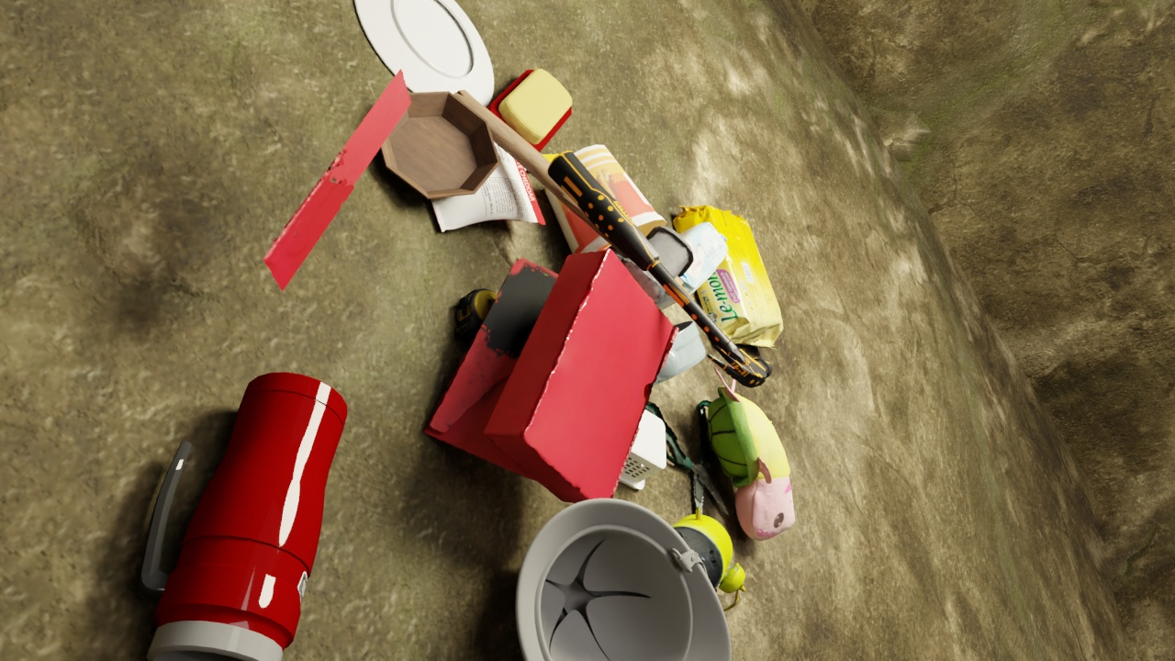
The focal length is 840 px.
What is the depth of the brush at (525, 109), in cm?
107.3
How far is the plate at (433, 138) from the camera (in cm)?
88.7
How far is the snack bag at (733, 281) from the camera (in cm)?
132.3
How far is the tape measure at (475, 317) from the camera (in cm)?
86.8
